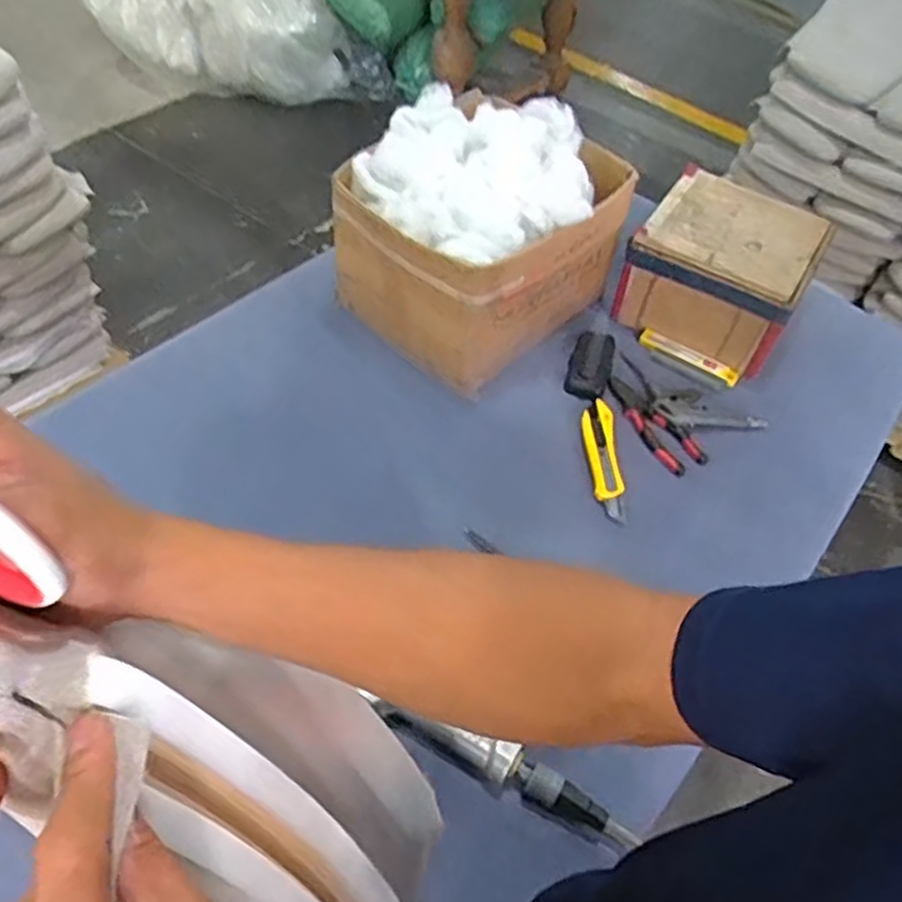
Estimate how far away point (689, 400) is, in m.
0.936
